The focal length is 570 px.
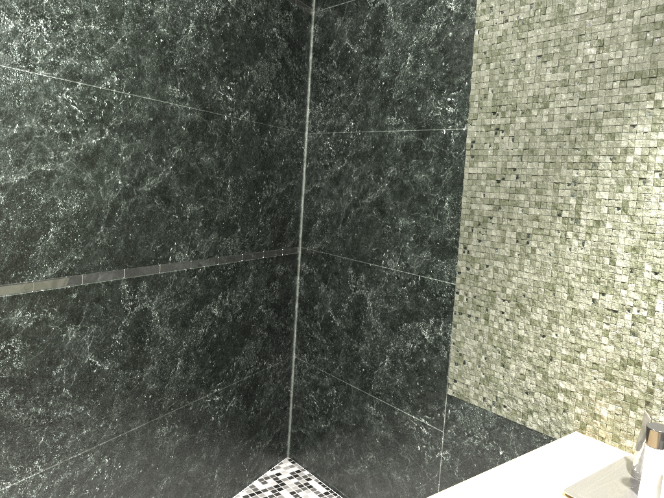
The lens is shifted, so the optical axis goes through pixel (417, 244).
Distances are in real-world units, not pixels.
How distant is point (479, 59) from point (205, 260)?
125 centimetres

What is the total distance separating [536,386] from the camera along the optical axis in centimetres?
178

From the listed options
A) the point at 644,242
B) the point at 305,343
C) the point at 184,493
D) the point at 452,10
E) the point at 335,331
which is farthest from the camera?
the point at 305,343

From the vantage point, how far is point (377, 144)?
2.33 m

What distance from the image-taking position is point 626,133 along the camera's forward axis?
5.09 ft

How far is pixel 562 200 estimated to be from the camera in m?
1.70

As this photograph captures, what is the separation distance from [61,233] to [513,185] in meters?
1.34

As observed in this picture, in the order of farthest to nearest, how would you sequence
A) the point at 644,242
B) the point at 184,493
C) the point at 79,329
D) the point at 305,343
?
the point at 305,343
the point at 184,493
the point at 79,329
the point at 644,242

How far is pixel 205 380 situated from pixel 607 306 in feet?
5.08

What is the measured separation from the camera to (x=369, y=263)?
239cm

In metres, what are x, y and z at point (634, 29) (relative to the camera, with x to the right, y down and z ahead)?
(0.59, -0.58, 1.53)

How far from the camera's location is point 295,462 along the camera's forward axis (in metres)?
2.83

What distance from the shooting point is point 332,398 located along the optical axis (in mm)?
2591

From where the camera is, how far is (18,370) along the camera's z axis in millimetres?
1512

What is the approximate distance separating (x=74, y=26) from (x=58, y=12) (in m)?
0.05

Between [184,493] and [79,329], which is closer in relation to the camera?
[79,329]

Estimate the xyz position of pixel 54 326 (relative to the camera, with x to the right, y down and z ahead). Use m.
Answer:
(-1.02, 0.23, 1.59)

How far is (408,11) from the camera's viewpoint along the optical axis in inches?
86.1

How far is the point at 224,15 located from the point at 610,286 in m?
1.67

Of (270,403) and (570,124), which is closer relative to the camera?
(570,124)

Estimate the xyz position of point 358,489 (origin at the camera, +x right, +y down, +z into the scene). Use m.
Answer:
(-0.25, 1.06, 2.45)

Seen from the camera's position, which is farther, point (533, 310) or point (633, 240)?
point (533, 310)

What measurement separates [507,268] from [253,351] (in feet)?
4.17
